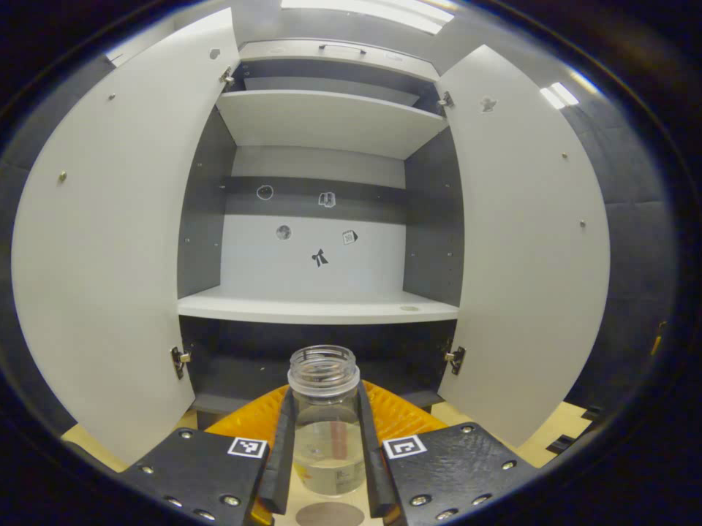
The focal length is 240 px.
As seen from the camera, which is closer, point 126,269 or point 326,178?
point 126,269

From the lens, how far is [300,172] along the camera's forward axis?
0.607m

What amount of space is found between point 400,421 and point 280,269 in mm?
565

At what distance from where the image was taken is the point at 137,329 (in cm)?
16.8

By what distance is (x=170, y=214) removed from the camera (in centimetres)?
24.7

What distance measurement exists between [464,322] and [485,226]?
0.639 ft

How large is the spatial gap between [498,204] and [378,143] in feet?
1.350

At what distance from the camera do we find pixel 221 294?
0.423m

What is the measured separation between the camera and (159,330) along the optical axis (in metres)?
0.218

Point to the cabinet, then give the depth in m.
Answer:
(325, 219), 0.629 m

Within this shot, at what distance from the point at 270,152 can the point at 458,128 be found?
1.663 ft

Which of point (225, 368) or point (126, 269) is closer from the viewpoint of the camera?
point (126, 269)

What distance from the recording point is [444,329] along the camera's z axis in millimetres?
434

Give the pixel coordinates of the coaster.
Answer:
(328,514)

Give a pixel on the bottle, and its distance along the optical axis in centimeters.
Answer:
(325, 416), 10.1 centimeters

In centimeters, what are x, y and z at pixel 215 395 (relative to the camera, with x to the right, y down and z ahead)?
(-24.5, 28.4, 31.6)

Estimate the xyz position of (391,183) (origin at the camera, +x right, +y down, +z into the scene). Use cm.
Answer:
(12.9, -27.4, 67.3)

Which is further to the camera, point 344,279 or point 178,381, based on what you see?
point 344,279

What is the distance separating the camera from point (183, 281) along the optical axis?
322mm

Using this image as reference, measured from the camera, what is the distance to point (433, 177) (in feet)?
1.723
